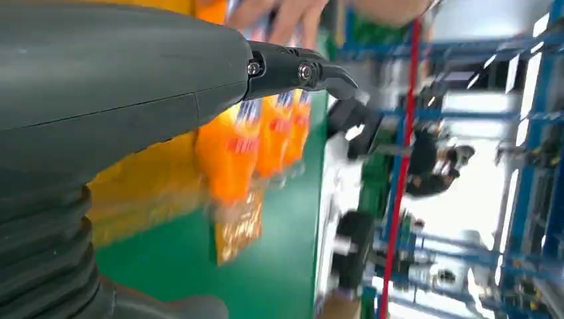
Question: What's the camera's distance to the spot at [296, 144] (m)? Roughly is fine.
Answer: Estimated at 0.50m.

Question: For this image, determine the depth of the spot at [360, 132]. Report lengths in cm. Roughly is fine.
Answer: It's 90cm away.

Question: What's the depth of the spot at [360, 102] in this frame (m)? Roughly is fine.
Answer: The depth is 0.97m.

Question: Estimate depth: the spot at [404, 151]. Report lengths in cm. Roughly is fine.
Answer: The spot at [404, 151] sits about 237cm away.

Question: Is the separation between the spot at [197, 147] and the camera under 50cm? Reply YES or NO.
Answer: YES

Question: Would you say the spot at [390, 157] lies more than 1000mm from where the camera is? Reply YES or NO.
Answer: YES

